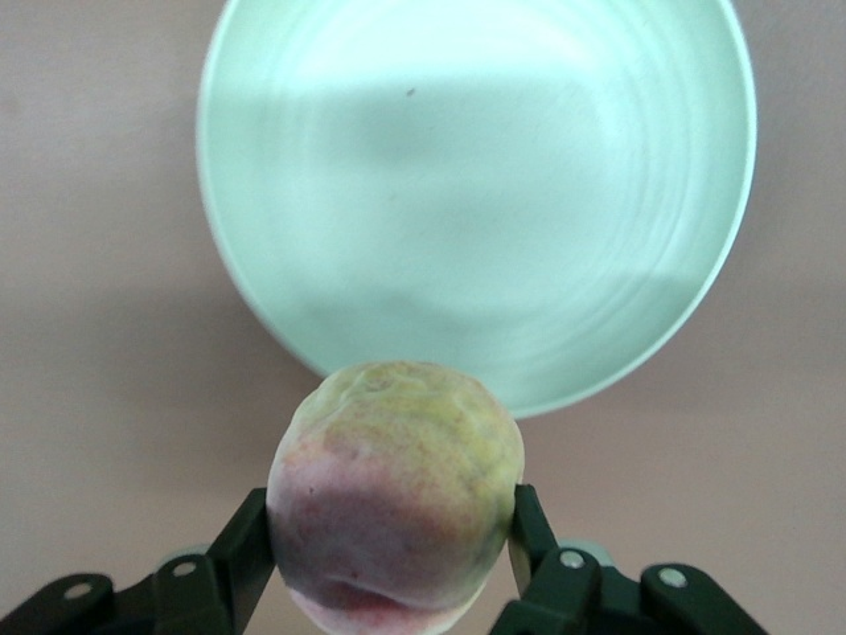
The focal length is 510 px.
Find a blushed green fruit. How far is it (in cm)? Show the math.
Location: (398, 468)
Edge pixels: (267, 498), (513, 498)
Span in the image = 513 - 267 = 246 px
Physical span ≈ 6.5 cm
Distance from the camera = focal length * physical span / span in the image = 510 * 6.5 / 246 = 13.5 cm
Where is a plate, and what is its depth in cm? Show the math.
Location: (495, 191)
Edge pixels: (206, 209), (743, 209)
Span in the image = 743 - 206 = 537 px
Physical span ≈ 22.5 cm
Distance from the camera = focal length * physical span / span in the image = 510 * 22.5 / 537 = 21.4 cm
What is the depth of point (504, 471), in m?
0.137
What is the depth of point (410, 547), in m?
0.121
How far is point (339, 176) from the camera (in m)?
0.234
